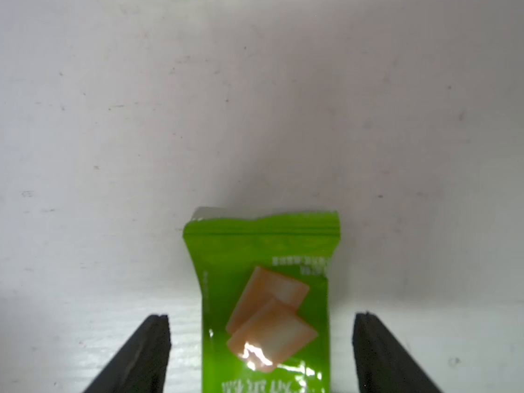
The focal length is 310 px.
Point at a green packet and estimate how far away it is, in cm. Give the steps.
Location: (262, 260)
Edges: (202, 322), (328, 322)
Span in the image = 328 - 202 = 126 px
Actual span ≈ 4.1 cm
Distance = focal length × actual span / span in the image = 310 × 4.1 / 126 = 10.1 cm
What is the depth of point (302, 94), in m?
0.111
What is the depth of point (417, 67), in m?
0.109
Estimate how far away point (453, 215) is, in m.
0.109
